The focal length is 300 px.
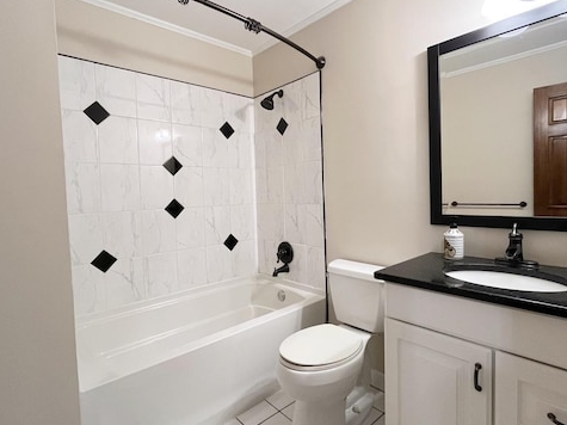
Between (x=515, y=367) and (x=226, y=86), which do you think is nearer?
(x=515, y=367)

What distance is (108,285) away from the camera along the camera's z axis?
1.93 m

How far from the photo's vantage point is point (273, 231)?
2436 mm

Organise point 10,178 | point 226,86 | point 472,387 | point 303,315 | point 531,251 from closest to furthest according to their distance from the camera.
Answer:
1. point 10,178
2. point 472,387
3. point 531,251
4. point 303,315
5. point 226,86

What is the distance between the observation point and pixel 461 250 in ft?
4.35

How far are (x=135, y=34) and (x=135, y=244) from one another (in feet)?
4.45

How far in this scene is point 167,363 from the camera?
141 centimetres

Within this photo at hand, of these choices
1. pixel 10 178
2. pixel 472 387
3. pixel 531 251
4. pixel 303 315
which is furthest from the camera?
pixel 303 315

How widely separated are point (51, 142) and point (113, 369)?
1.20 metres

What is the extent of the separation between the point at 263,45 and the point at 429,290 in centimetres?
213

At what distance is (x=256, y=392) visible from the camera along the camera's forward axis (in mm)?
1739

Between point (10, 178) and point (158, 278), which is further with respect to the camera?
point (158, 278)

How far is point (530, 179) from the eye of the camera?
1220 mm

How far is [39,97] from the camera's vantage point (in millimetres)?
815

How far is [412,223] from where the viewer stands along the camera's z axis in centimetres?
160

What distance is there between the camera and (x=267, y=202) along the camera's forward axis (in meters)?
2.48

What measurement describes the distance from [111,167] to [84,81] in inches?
20.3

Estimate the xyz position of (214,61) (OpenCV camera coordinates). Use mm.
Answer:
(-522, -1149, 2289)

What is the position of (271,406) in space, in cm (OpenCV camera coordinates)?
(-6, 107, 173)

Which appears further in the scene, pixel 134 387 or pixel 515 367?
pixel 134 387

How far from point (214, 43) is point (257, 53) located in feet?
1.14

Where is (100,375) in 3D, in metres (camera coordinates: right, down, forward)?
(-0.82, 0.73, 1.41)

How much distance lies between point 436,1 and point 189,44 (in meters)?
1.61
